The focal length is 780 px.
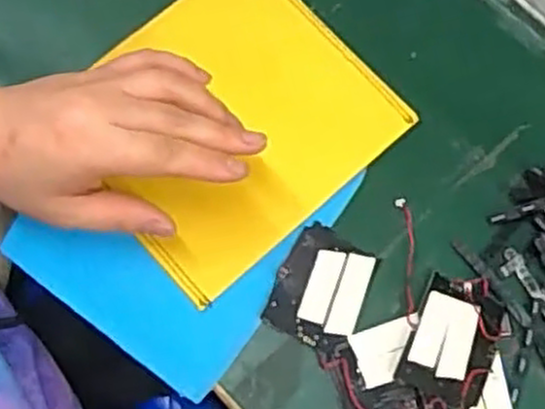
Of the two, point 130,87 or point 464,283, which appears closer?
point 130,87

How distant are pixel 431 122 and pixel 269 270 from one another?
5.26 inches

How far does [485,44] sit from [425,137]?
76mm

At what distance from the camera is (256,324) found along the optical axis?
428 millimetres

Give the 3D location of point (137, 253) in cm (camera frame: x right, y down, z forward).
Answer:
(-7.5, 2.7, 43.0)

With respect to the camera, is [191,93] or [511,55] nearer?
[191,93]

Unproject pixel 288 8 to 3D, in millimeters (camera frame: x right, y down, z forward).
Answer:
(9, -120, 474)

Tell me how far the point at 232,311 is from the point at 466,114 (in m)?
0.184

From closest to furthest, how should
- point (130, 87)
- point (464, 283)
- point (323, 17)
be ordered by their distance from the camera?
point (130, 87) → point (464, 283) → point (323, 17)

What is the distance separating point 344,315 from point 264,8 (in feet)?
0.623

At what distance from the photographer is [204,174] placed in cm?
37.9

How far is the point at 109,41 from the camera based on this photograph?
46.5cm

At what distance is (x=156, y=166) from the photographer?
37.5cm

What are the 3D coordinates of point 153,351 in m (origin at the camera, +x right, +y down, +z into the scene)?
(-0.065, 0.080, 0.424)

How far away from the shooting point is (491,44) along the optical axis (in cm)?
48.7

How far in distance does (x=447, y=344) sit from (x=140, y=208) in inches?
7.09

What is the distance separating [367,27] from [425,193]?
110 millimetres

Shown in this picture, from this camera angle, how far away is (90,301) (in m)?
0.433

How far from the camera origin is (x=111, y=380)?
2.154ft

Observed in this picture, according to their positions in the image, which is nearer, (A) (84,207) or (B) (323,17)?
(A) (84,207)

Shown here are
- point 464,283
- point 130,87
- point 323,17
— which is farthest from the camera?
point 323,17

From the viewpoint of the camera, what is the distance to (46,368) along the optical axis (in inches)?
18.15

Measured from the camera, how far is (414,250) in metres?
0.444
